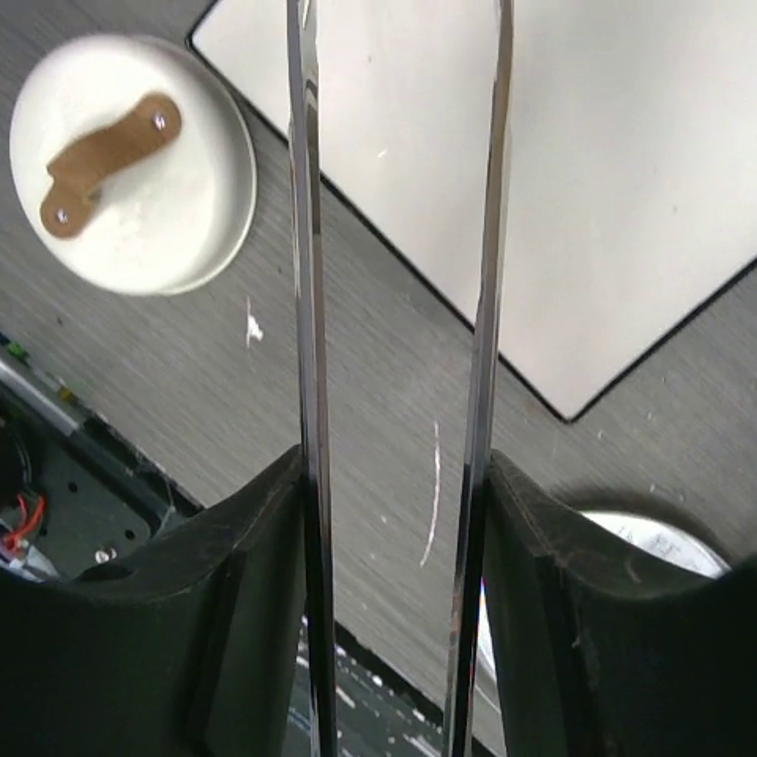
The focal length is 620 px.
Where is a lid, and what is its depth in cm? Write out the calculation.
Pixel: (131, 145)
Opposite edges: (132, 38), (132, 294)
Apparent size = 294 - 38 = 256 px
Real size: about 10.2 cm
Depth = focal length * real size / apparent size = 620 * 10.2 / 256 = 24.7 cm
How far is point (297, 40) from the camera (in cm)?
23.0
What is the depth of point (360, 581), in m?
0.33
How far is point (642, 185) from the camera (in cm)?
22.8
